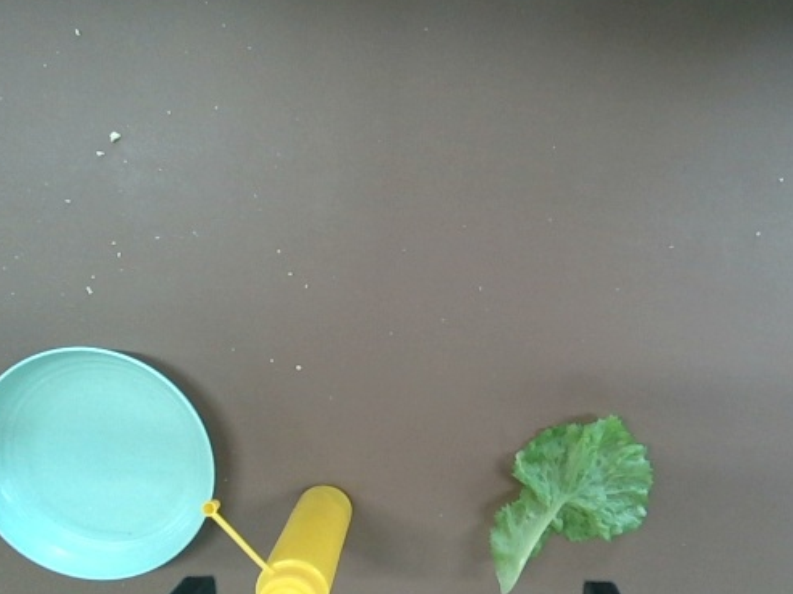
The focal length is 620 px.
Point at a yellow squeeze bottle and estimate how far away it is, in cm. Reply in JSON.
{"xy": [298, 573], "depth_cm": 39.5}
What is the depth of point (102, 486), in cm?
52.6
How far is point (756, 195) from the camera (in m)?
0.500
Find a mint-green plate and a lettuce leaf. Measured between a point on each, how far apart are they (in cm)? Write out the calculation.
Mint-green plate: at (90, 457), depth ~ 52.1 cm
Lettuce leaf: at (583, 474), depth ~ 52.3 cm
Offset across the image ~ 41.5 cm
Depth offset = 52.3 - 52.1 = 0.2 cm
Straight-line distance = sqrt(offset across the image**2 + depth offset**2) = sqrt(41.5**2 + 0.2**2) = 41.5 cm
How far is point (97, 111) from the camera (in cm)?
47.6
